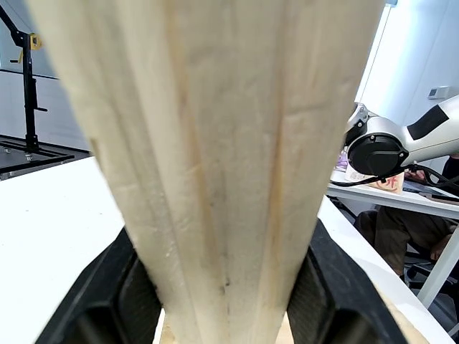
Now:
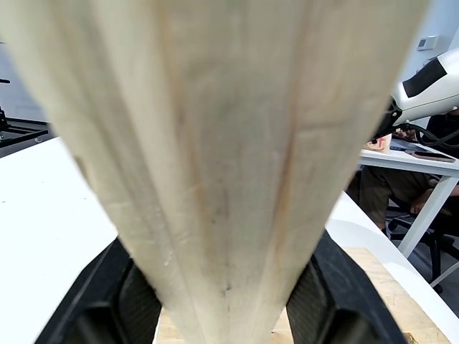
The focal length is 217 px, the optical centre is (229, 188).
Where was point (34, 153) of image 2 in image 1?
[61, 172]
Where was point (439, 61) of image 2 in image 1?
[440, 108]
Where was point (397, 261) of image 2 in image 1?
[411, 303]
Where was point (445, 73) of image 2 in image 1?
[447, 118]
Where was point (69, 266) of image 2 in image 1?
hidden
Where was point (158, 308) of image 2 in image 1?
on the gripper
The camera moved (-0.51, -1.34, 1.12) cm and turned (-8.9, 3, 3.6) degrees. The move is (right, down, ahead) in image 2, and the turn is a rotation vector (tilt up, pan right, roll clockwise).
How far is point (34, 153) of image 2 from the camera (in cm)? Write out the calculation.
In image 1: (61, 172)
Lens distortion: small
Corrected for the turn = (61, 172) rotated by (8.9, -3, -3.6) degrees = (36, 148)
Shift in y = 148 − 153 = -5 px, too small to triangulate
Depth ≈ 40.4 cm
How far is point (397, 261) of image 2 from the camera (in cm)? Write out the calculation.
In image 1: (411, 303)
Lens distortion: small
Corrected for the turn = (411, 303) rotated by (8.9, -3, -3.6) degrees = (387, 249)
Shift in y = 249 − 261 = -12 px
Pixels from centre = 249 − 188 = 61 px
Depth = (focal length × move down − pixels from centre × move ahead) / shift = (217 × (-1.34) − 61 × 1.12) / (-12) = (-290.78 − 68.32) / (-12) = -359.1 / (-12) = 29.9 cm
